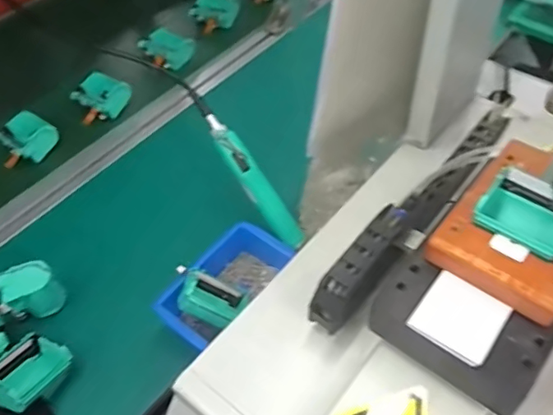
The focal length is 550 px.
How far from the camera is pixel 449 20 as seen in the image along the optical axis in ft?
1.644

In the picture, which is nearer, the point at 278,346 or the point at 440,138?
the point at 278,346

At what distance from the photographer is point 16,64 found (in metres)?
1.017

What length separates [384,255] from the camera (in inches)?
19.44

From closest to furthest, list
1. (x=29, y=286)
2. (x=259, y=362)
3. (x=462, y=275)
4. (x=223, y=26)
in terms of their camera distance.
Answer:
(x=462, y=275) < (x=259, y=362) < (x=29, y=286) < (x=223, y=26)

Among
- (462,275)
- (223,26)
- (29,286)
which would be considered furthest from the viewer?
(223,26)

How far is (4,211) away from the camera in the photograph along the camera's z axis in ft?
2.405

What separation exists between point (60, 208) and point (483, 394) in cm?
57.0

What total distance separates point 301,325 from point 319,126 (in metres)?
0.243

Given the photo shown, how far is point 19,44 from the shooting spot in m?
1.024

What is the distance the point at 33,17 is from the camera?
1.051m

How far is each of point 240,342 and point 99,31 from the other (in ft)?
2.807

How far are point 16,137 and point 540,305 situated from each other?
708 mm

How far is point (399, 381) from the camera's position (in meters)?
0.429

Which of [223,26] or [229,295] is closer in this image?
[229,295]

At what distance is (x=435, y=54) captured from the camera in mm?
535

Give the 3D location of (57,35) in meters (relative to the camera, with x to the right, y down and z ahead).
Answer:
(-0.420, -0.330, 1.056)

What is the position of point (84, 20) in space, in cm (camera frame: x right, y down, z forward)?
(-38.3, -37.2, 109.6)

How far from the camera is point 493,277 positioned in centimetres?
40.2

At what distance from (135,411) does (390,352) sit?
27.4cm

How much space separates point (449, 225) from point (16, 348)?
44.4 cm

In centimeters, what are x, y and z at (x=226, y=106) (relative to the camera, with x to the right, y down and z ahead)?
(-8.1, -16.4, 89.4)

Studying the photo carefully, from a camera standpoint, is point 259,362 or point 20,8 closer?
point 259,362
